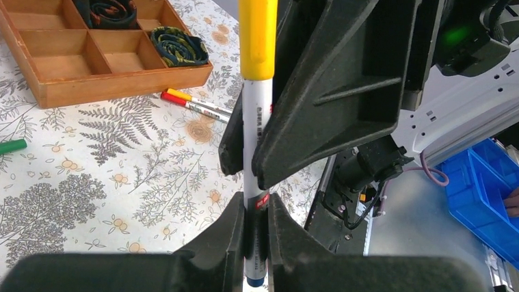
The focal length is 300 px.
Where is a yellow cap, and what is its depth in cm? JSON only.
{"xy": [257, 12], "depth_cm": 8.2}
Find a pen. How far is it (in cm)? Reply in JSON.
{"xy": [167, 96], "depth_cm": 48.1}
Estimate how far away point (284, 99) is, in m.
0.103
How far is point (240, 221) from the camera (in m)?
0.102
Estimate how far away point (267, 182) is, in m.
0.101
